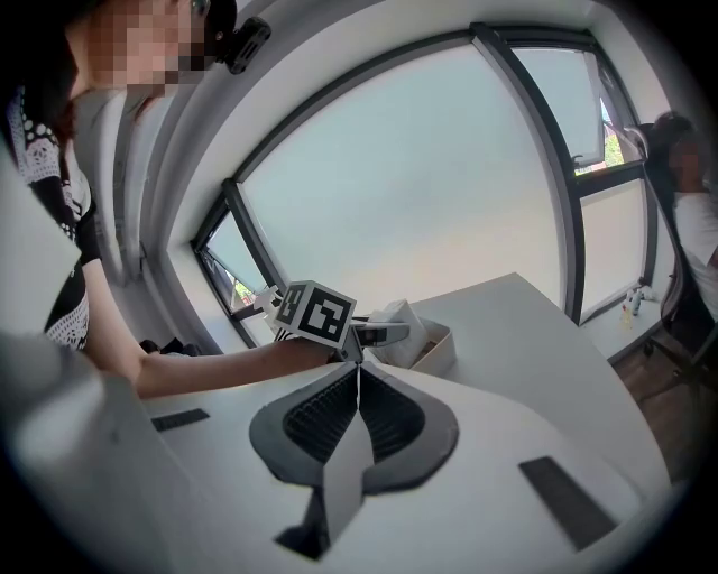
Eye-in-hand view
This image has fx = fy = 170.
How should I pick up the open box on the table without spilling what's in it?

Grip it gently by its sides and keep it level as you lift.

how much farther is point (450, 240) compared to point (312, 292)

Approx. 0.514 m.

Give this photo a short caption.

Working with a hand-held gripper by the window

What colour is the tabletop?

The tabletop is white.

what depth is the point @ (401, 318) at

Approx. 0.293 m.

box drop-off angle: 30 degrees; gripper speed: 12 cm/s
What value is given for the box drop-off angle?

30 degrees

